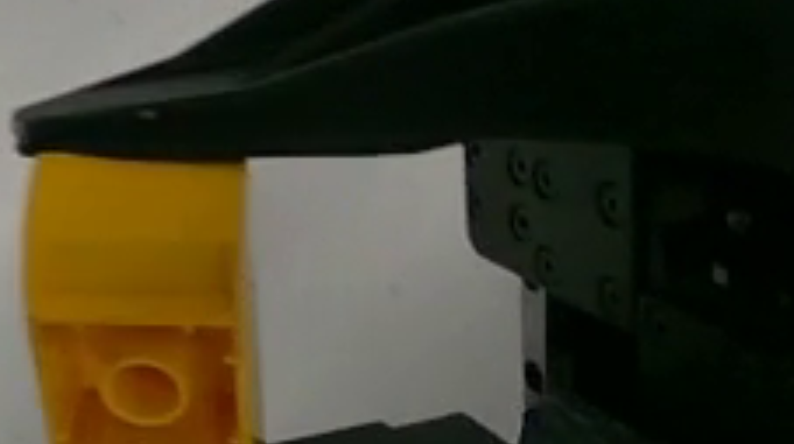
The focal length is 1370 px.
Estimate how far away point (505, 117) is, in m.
0.175
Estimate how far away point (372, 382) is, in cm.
45.4
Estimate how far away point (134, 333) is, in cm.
20.0
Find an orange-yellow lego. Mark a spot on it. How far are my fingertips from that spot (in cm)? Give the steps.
Where the fingertips would meet: at (145, 418), depth ≈ 14.9 cm
Orange-yellow lego: at (134, 249), depth ≈ 19.2 cm
Forward = object depth - fingertip depth = 19.2 - 14.9 = 4.3 cm
Right of the fingertips ≈ -0.3 cm
Down from the fingertips ≈ -1.9 cm
Distance = √(forward² + right² + down²) = √(4.3² + (-0.3)² + (-1.9)²) = 4.7 cm
